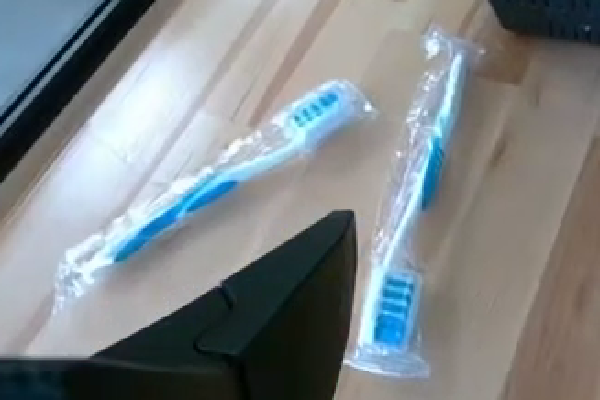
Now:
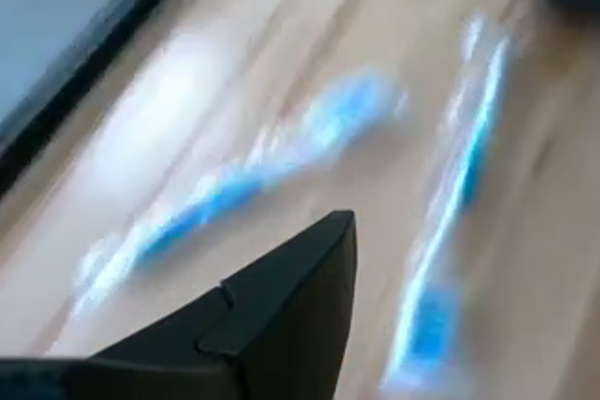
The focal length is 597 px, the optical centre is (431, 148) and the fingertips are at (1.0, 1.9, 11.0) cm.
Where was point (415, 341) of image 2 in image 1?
[379, 323]
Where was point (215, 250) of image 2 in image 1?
[191, 247]
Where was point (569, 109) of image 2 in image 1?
[522, 111]
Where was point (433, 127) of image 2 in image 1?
[398, 128]
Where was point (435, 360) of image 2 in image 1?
[398, 341]
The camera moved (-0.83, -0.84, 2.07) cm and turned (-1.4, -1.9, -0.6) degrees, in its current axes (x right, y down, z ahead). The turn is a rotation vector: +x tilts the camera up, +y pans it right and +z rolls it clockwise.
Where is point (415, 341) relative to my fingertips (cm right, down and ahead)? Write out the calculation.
Match in image 1: (379, 323)
Lens distortion: small
Corrected for the turn = (379, 323) rotated by (1.4, 1.9, 0.6) degrees = (397, 306)
Disparity in y = 306 - 341 = -35 px
Pixels from centre = 306 - 148 = 158 px
Depth = (focal length * move down - pixels from centre * move ahead) / disparity = (597 * (-0.84) - 158 * 2.07) / (-35) = (-501.48 - 327.06) / (-35) = -828.54 / (-35) = 23.7 cm
Right of the camera = (x - centre x) * depth / focal length = (415 - 431) * 23.7 / 597 = -0.6 cm
Down from the camera = (y - centre y) * depth / focal length = (341 - 148) * 23.7 / 597 = 7.7 cm
From the fingertips = (right, down, depth) - fingertips = (-0.6, 7.7, 23.7) - (1.0, 1.9, 11.0) = (-1.6, 5.8, 12.7) cm
Between the fingers? no
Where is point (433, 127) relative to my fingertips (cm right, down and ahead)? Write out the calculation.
Match in image 1: (398, 128)
Lens distortion: small
Corrected for the turn = (398, 128) rotated by (1.4, 1.9, 0.6) degrees = (418, 113)
Disparity in x = 418 - 433 = -15 px
Pixels from centre = 418 - 431 = -13 px
Depth = (focal length * move right - pixels from centre * move ahead) / disparity = (597 * (-0.83) - (-13) * 2.07) / (-15) = (-495.51 - (-26.91)) / (-15) = -468.6 / (-15) = 31.2 cm
Right of the camera = (x - centre x) * depth / focal length = (433 - 431) * 31.2 / 597 = 0.1 cm
Down from the camera = (y - centre y) * depth / focal length = (127 - 148) * 31.2 / 597 = -1.1 cm
From the fingertips = (right, down, depth) - fingertips = (0.1, -1.1, 31.2) - (1.0, 1.9, 11.0) = (-0.9, -3.0, 20.2) cm
Between the fingers? no
